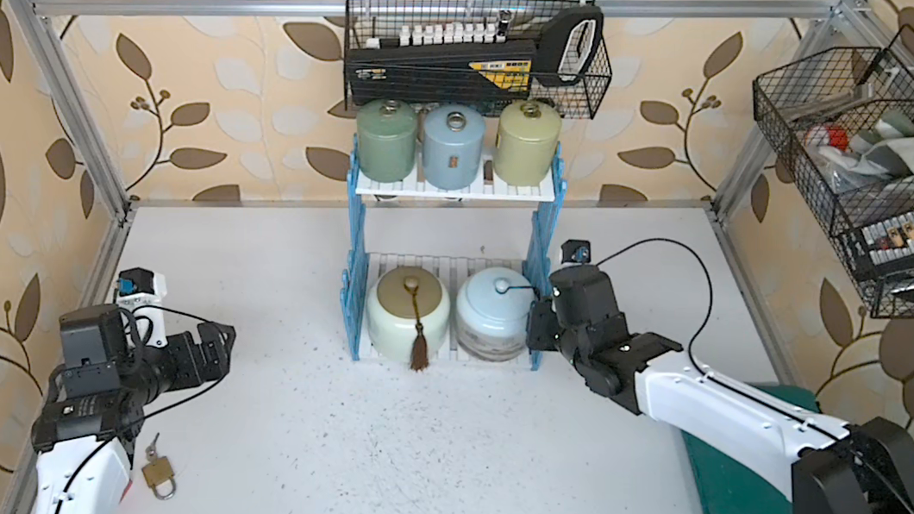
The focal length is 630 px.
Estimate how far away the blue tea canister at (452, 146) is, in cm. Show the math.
Edge pixels: (452, 103), (452, 188)
Actual size ≈ 11.2 cm
Size in the image = 188 − 103 = 85 px
Distance from the camera = focal length × actual size / size in the image = 630 × 11.2 / 85 = 83.0 cm
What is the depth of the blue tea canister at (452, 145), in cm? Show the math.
Edge pixels: (421, 145), (484, 145)
Actual size ≈ 8.1 cm
Size in the image = 484 − 421 = 63 px
Distance from the camera = focal length × actual size / size in the image = 630 × 8.1 / 63 = 81.0 cm
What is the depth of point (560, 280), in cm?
71.1
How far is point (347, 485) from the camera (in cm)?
89.1
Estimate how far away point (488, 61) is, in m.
0.824
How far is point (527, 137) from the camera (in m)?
0.815
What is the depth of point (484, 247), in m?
1.161
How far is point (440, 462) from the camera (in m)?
0.906
